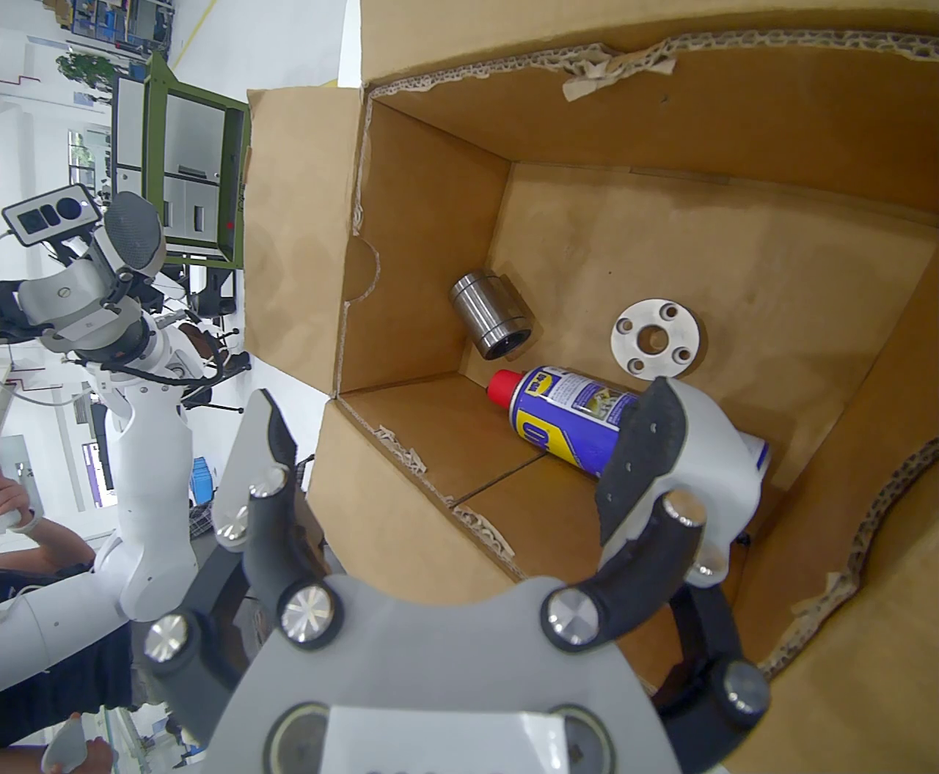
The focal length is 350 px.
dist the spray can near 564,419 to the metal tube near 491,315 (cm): 12
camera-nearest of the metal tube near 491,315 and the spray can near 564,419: spray can
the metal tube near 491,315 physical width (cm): 5
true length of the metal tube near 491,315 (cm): 8
